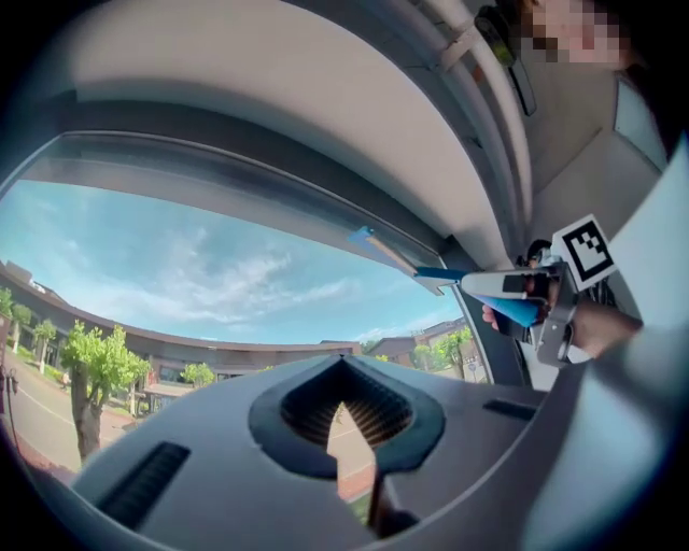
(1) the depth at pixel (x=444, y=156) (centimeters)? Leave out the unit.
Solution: 39.0
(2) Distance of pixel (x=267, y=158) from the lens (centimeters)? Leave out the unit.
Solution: 32.3
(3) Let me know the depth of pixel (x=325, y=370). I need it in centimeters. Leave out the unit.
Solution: 8.7
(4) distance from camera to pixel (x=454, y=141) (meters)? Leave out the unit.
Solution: 0.344
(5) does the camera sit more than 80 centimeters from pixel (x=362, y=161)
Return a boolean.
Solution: False
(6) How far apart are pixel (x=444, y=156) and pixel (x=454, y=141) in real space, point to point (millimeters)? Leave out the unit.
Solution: 60
